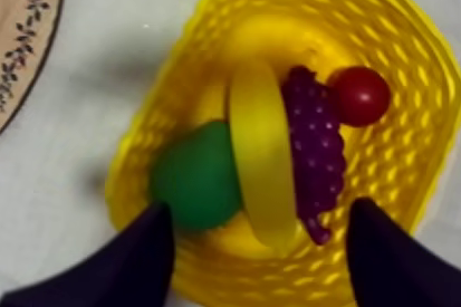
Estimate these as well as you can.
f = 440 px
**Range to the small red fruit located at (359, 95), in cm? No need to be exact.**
31

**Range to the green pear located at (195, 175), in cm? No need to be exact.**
26

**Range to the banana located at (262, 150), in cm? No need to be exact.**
26

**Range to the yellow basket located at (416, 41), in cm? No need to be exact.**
28

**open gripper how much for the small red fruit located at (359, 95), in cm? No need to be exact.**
4

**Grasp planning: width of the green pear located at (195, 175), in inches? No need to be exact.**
2

